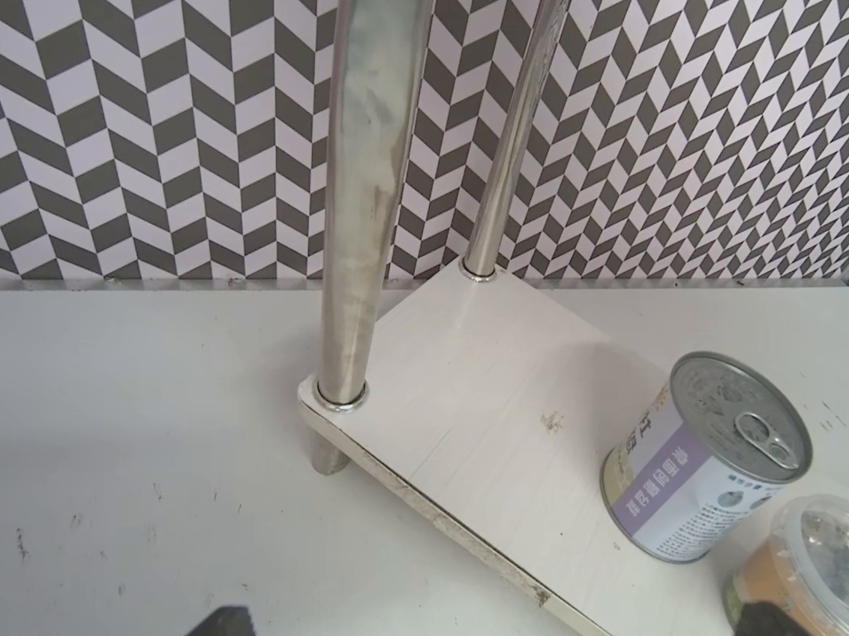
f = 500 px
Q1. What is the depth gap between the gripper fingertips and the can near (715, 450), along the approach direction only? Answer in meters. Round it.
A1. 0.13 m.

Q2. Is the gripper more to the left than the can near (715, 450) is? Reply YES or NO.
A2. YES.

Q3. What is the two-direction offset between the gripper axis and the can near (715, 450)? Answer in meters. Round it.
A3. Right by 0.11 m / down by 0.07 m.

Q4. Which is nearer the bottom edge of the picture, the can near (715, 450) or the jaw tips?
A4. The jaw tips.

